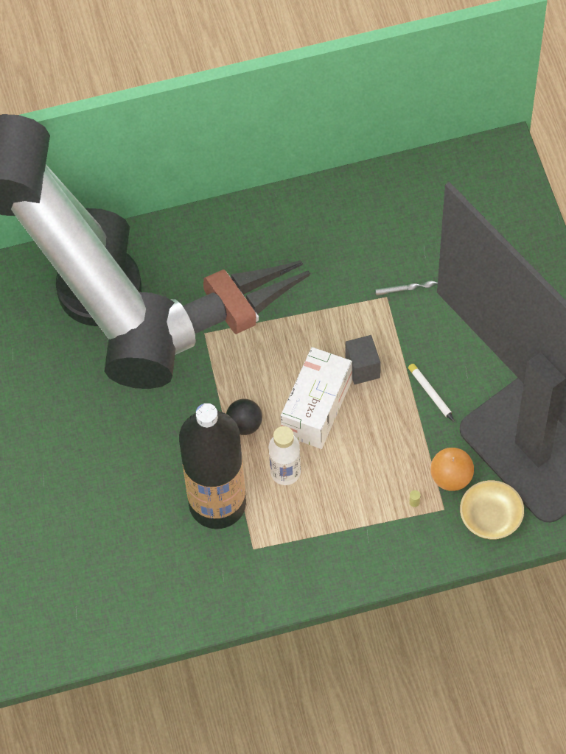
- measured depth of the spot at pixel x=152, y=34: 4.77 meters
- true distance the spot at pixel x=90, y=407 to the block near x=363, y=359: 0.43 meters
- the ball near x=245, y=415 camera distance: 3.47 meters
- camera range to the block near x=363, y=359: 3.51 meters
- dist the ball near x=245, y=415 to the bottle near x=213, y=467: 0.24 meters
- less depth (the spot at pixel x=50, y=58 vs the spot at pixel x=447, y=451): the spot at pixel x=447, y=451
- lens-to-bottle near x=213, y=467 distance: 3.25 meters
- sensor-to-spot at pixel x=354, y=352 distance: 3.51 meters
